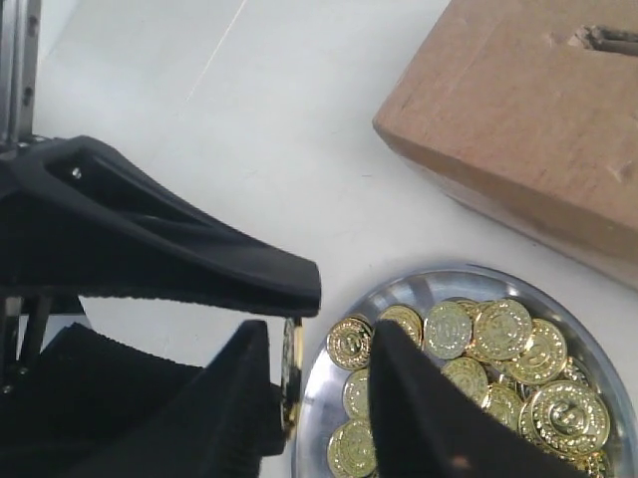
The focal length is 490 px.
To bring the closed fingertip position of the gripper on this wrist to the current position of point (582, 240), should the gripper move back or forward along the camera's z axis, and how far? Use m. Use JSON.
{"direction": "forward", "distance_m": 0.086}

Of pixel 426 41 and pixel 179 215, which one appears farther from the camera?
pixel 426 41

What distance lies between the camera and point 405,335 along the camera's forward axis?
10.5 centimetres

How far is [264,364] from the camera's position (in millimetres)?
105

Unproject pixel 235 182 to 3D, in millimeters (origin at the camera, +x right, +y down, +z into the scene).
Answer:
(-91, -42, 548)

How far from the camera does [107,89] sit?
1006 mm

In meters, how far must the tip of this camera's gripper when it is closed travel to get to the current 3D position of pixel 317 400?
0.238

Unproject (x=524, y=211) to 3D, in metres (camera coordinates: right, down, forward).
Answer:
(0.092, -0.004, 0.219)

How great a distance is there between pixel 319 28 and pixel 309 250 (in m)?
0.277

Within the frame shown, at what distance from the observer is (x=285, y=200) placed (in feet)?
1.558

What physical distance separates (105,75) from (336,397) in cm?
95.8

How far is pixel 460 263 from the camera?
1.034ft

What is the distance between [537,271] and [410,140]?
11.5cm

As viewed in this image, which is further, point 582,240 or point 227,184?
point 227,184

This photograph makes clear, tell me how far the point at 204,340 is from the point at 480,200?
31.6cm

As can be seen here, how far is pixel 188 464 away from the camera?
62 millimetres

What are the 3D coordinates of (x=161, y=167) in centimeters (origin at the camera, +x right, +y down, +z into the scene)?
(-21.8, -7.4, 69.1)

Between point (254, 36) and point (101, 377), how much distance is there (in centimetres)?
58.8

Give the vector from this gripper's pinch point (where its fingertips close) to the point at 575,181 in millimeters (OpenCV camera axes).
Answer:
(95, -46, 62)

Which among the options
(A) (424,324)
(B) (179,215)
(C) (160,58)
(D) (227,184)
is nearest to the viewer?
(B) (179,215)

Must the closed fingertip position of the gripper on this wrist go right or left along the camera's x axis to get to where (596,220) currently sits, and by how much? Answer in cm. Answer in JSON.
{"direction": "right", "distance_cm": 10.1}

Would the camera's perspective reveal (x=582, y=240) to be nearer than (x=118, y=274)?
No

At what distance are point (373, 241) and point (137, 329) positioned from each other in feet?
1.079

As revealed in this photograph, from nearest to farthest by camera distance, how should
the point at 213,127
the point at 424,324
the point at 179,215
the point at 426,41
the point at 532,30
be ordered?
the point at 179,215 → the point at 532,30 → the point at 426,41 → the point at 424,324 → the point at 213,127

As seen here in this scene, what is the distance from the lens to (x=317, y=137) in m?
0.481

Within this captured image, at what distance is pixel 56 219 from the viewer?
0.104m

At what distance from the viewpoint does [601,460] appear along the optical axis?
221 mm
